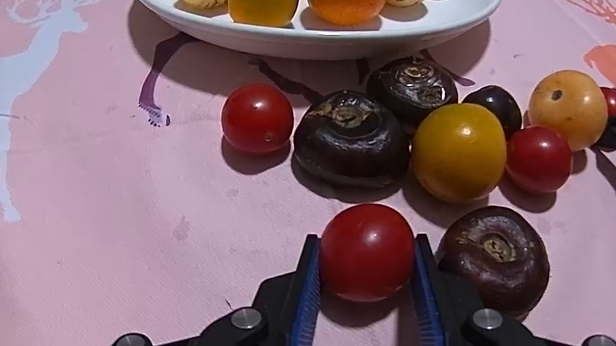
### Turn the image a quarter turn anticlockwise: which of the orange loquat near (568, 108) or the red cherry tomato near (366, 252) is then nearer the right-hand edge?
the red cherry tomato

### Sweeping your eyes across from the left edge, would the pink deer-print cloth near (59, 179) be seen before or after the midpoint?
before

### In a y-up frame laid over the photo, is the y component of the offset vector from the yellow tomato near (459, 152) toward the red cherry tomato near (366, 252) negative or positive?
negative

### If this photo were mirrored left to right, would the orange loquat near (568, 108) end up on the left half?
yes

### To help a person at the camera spot the yellow tomato near (459, 152), should I tell them it's left or right of the orange loquat near (568, 108)?
left

### Consider two claims. First: the red cherry tomato near (366, 252) is farther from the lens than the orange loquat near (568, 108). Second: the orange loquat near (568, 108) is farther from the lens than the red cherry tomato near (366, 252). Which one is correct, the second claim or the first claim?
the second claim

